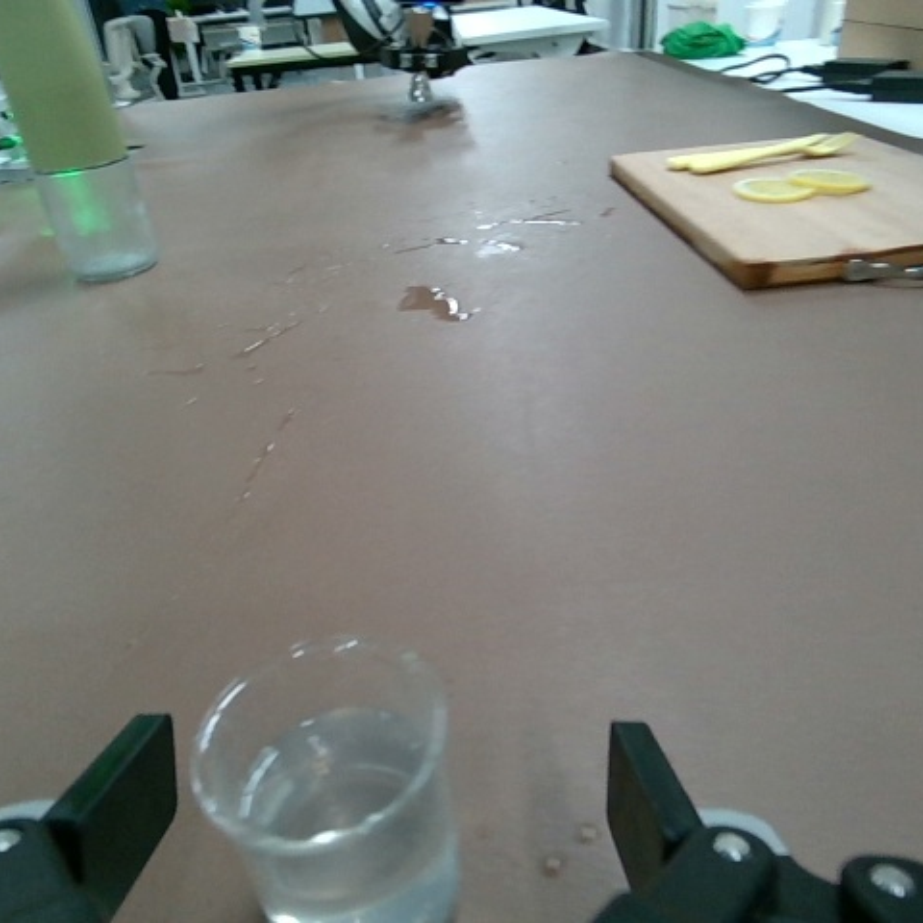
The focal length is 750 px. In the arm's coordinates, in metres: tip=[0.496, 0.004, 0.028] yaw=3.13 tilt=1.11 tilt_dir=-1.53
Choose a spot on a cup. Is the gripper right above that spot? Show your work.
Cup: pixel (331, 789)
Where the gripper would land: (404, 768)
Error right in the picture ≈ -0.022 m
Error up in the picture ≈ 0.009 m, ignoring height (the point only appears below the landing spot because of the viewpoint)
Picture right, in the arm's axes = (cos(yaw), sin(yaw)) = (cos(3.13), sin(3.13)) = (-1.000, 0.012)
Picture up, in the arm's axes = (-sin(yaw), cos(yaw)) = (-0.012, -1.000)
Move = error right × picture right + error up × picture up = -0.022 × (-1.000, 0.012) + 0.009 × (-0.012, -1.000) = (0.022, -0.009) m
Goal = tip + move = (0.496, 0.004) + (0.022, -0.009) = (0.518, -0.005) m
Length of the move = √(0.022² + (-0.009)²) = 0.024 m
Lined up (within 0.02 m)? 0.024 ≥ 0.02, so no
